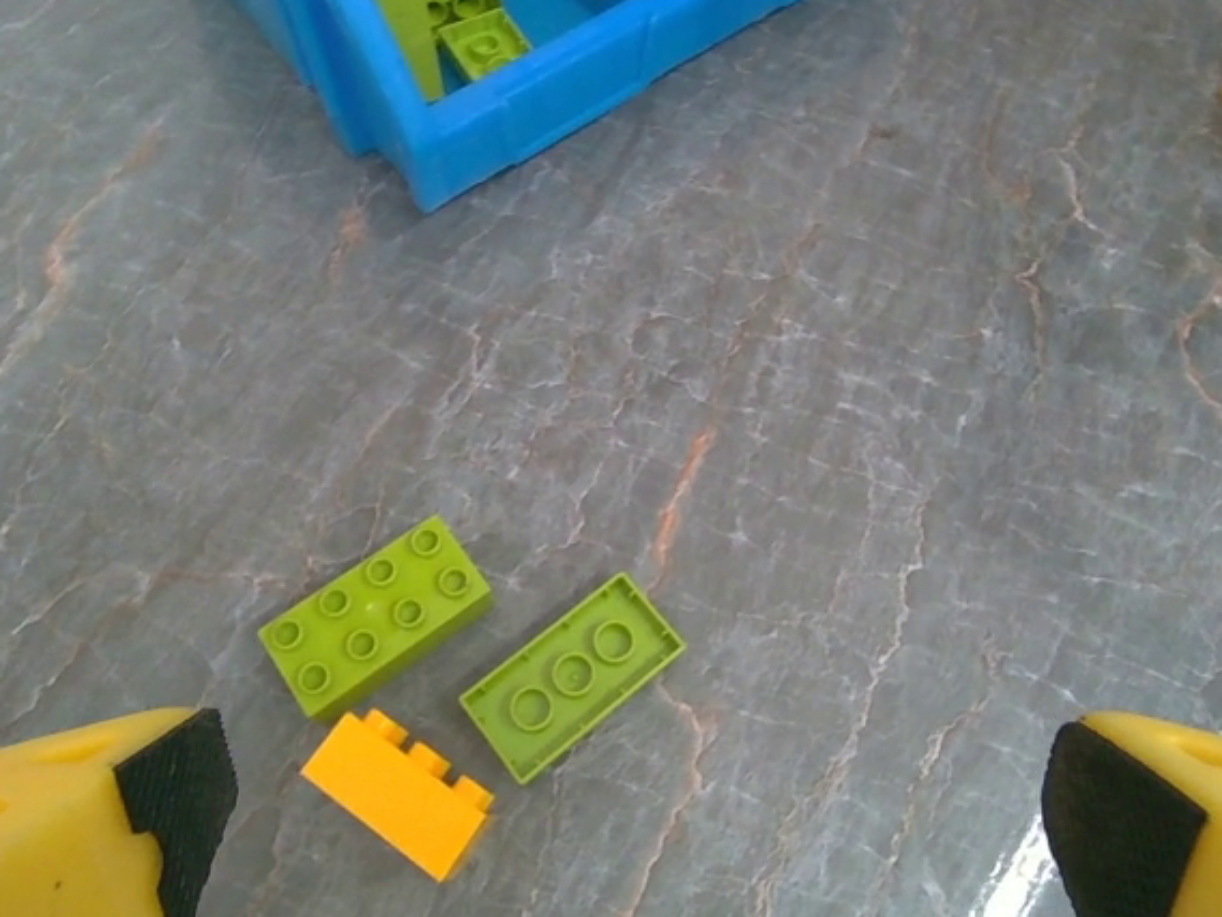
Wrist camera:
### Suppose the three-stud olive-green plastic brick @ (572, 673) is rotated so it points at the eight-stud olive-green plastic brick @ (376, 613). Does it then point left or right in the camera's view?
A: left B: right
A: left

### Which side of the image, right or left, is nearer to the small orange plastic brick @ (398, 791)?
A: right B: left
B: left

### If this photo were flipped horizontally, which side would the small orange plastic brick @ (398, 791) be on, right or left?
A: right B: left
A: right

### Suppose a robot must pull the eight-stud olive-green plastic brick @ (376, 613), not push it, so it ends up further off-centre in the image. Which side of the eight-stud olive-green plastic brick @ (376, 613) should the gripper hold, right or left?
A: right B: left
B: left

